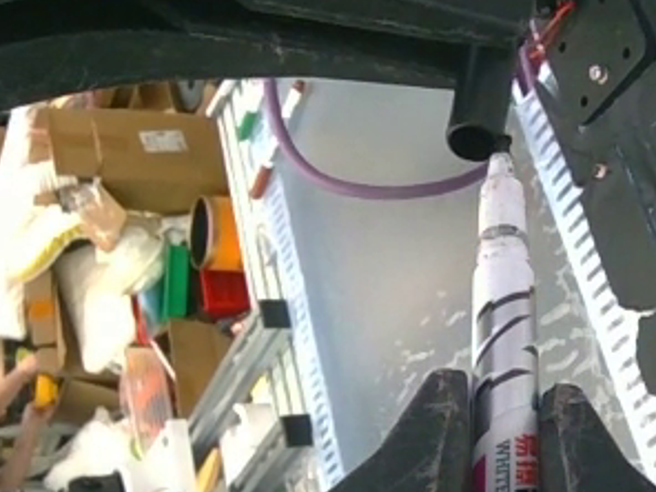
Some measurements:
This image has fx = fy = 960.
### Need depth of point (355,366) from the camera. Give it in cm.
about 78.9 cm

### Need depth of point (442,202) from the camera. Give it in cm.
about 67.4 cm

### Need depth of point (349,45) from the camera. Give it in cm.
about 18.1 cm

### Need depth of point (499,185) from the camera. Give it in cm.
about 16.6 cm

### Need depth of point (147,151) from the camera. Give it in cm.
about 321.4 cm

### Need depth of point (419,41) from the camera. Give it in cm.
about 18.6 cm

